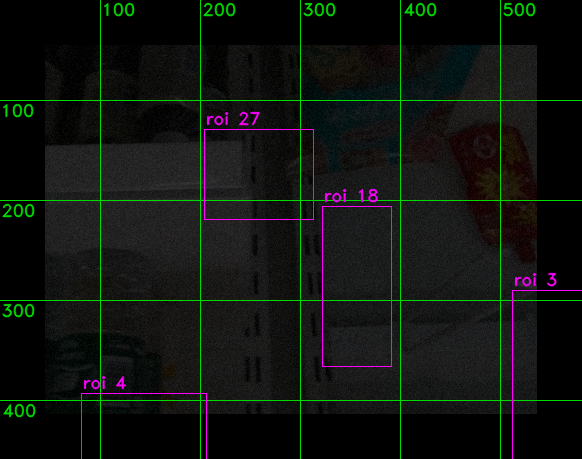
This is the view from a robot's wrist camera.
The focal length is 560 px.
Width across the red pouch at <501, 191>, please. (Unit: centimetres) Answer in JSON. {"result_cm": 9.0}
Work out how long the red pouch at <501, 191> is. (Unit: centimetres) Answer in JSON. {"result_cm": 17.9}
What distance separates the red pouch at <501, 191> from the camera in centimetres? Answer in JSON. {"result_cm": 68.5}
